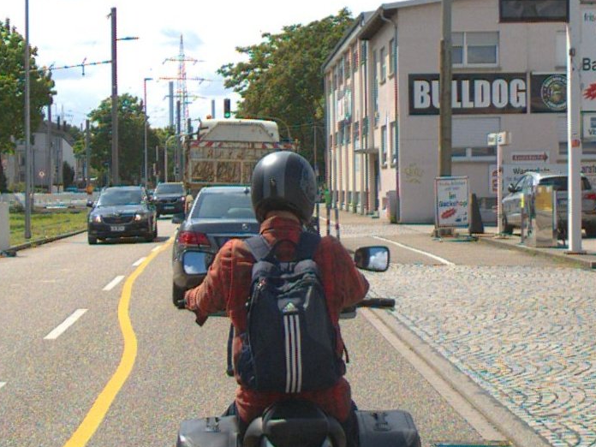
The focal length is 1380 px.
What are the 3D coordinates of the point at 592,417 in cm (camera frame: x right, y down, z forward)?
(192, 121, 911)

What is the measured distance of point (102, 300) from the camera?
59.8ft

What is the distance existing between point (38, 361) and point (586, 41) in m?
16.2

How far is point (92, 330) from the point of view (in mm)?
14580

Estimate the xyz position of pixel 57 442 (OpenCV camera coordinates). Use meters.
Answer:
(-1.47, 1.28, 8.49)

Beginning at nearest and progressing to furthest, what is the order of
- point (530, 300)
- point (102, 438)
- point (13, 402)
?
point (102, 438)
point (13, 402)
point (530, 300)

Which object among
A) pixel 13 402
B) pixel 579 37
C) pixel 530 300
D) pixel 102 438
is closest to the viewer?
pixel 102 438

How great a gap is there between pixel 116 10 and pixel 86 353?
58.0 metres

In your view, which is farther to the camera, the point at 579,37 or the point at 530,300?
the point at 579,37

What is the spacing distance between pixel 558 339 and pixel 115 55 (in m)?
58.2

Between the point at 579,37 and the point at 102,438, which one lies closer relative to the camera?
the point at 102,438

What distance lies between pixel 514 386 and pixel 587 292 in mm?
7957

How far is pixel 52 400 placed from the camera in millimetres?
10005

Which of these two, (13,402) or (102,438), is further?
(13,402)

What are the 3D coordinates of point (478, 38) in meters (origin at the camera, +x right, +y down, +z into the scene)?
(6.49, -6.39, 49.90)

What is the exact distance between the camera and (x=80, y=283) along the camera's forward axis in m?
21.5

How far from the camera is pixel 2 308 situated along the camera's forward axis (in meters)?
17.3

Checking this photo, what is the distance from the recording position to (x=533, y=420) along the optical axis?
9085mm

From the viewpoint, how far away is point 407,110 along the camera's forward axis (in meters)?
49.7

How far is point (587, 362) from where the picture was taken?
11650 mm

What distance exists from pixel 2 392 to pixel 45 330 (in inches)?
165

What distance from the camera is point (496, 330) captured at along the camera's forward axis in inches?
568

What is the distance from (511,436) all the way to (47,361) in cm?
483
